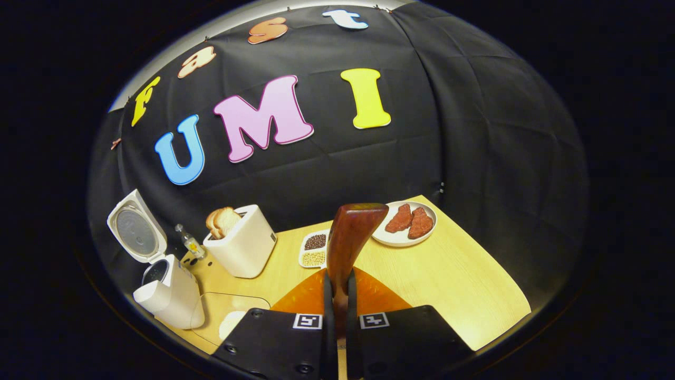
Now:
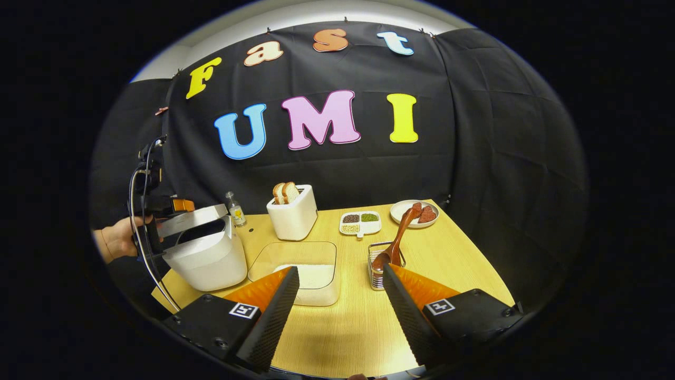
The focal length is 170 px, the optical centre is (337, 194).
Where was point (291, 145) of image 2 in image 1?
[232, 157]
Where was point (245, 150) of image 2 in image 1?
[187, 173]
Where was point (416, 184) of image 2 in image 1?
[398, 177]
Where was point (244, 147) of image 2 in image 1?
[186, 169]
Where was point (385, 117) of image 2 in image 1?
[343, 99]
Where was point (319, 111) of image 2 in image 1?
[256, 107]
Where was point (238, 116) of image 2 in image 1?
[174, 134]
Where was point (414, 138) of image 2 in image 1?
[386, 120]
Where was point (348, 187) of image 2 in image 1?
[311, 196]
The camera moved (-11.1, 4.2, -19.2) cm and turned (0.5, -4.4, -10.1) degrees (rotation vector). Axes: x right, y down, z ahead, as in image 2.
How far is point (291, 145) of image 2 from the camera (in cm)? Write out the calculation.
In image 1: (232, 157)
Lens distortion: too large to triangulate
Depth ≈ 79.5 cm
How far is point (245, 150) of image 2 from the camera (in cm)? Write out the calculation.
In image 1: (187, 173)
Lens distortion: too large to triangulate
Depth ≈ 78.5 cm
